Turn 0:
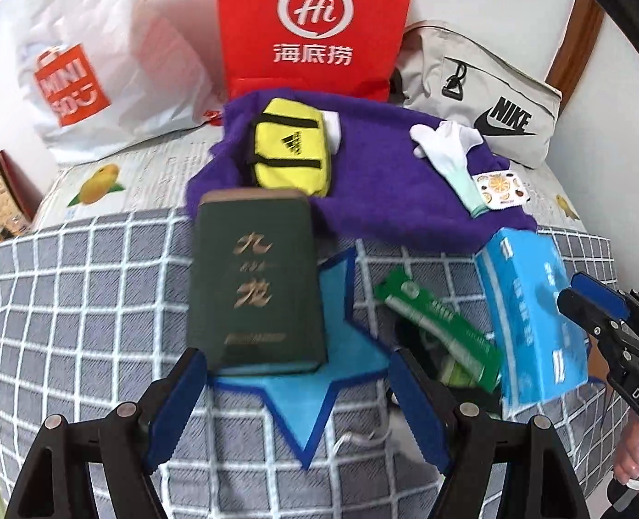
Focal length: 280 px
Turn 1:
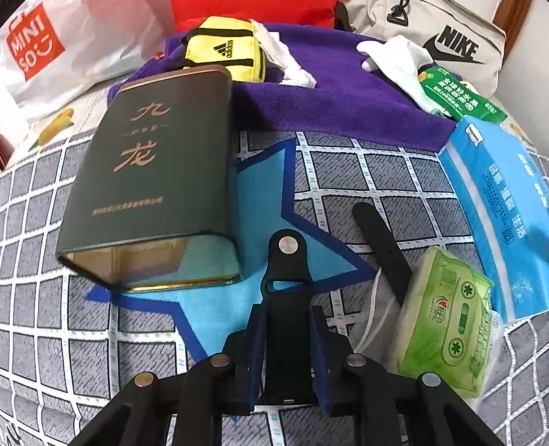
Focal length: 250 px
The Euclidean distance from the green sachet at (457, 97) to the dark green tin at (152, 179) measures 0.303 m.
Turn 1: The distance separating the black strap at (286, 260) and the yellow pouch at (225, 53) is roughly 0.189 m.
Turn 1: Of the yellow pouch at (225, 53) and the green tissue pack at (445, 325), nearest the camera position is the green tissue pack.
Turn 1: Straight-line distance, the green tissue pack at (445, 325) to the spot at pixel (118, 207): 0.147 m.
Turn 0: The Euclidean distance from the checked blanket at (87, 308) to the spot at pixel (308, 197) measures 0.212 m.
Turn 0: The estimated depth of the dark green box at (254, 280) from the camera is 0.155 m.
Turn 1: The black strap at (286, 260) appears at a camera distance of 0.130 m.
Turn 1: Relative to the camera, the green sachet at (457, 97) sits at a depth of 0.200 m.
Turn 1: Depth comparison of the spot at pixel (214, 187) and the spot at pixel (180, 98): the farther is the spot at pixel (180, 98).
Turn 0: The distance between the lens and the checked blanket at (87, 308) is 0.182 m.
